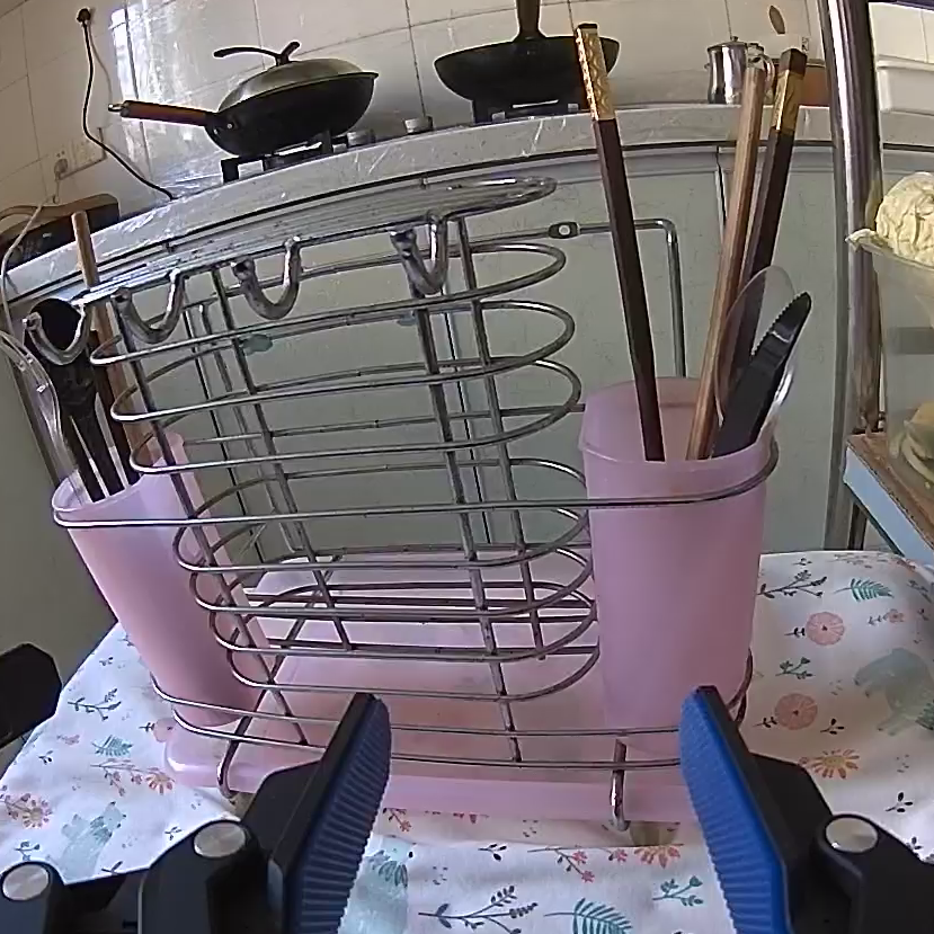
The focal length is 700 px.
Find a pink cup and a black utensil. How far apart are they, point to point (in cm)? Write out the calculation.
Pink cup: at (673, 566), depth ~ 19.7 cm
Black utensil: at (748, 403), depth ~ 18.6 cm
Offset across the image ~ 5.0 cm
Depth offset = 19.7 - 18.6 = 1.1 cm
Distance = sqrt(offset across the image**2 + depth offset**2) = sqrt(5.0**2 + 1.1**2) = 5.1 cm
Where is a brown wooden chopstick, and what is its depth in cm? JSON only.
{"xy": [592, 58], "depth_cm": 18.5}
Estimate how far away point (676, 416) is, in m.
0.217
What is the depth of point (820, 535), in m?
1.099
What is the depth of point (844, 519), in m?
0.540
